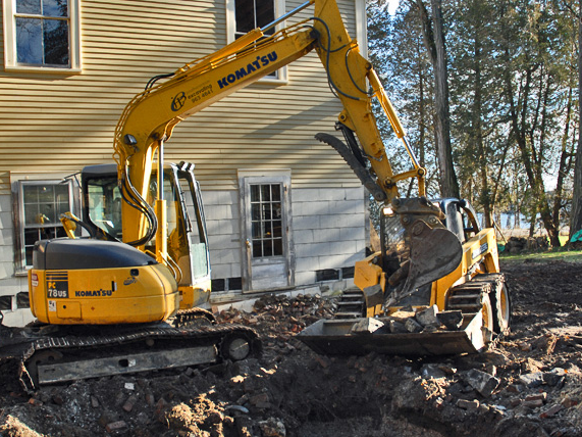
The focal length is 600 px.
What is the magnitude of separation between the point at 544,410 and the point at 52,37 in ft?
29.8

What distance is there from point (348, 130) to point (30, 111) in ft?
18.7

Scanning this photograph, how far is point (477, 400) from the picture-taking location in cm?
522

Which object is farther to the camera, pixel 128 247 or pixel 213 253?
pixel 213 253

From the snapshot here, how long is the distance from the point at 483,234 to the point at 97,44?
697 centimetres

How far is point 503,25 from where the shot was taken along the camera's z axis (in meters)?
23.7

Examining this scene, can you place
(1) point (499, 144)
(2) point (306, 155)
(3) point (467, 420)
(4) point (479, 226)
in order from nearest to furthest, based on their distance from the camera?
(3) point (467, 420) < (4) point (479, 226) < (2) point (306, 155) < (1) point (499, 144)

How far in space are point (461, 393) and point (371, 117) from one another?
9.81ft

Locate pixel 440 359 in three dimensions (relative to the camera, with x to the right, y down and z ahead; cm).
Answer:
(155, 146, 623)

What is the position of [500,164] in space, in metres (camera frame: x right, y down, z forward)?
(9.01, -2.30, 25.90)

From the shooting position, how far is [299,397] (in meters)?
6.12

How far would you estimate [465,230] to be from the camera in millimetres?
9267

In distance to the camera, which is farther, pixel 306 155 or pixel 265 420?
pixel 306 155

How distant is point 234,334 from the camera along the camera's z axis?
6.79m

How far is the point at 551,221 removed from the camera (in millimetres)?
24307

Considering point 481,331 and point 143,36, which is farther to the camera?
point 143,36

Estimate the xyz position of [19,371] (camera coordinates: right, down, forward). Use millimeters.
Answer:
(-2587, 1454, 5735)

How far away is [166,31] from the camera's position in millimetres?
10706

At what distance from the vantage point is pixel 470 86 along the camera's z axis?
24.5 meters

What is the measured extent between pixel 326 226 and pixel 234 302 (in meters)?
2.39

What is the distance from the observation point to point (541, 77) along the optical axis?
2508 centimetres

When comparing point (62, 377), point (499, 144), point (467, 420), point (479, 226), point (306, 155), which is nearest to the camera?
point (467, 420)

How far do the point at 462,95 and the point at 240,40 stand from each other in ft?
64.2
